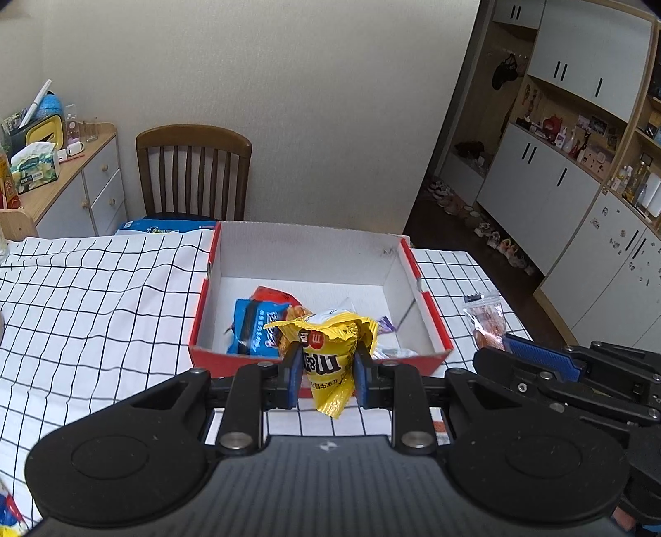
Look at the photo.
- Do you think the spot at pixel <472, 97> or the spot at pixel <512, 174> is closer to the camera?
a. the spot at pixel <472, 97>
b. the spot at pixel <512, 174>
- b.
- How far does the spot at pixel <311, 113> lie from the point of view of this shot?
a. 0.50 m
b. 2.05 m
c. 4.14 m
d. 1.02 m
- d.
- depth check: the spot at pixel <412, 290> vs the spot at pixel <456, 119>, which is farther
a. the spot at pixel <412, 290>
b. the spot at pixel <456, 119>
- b.
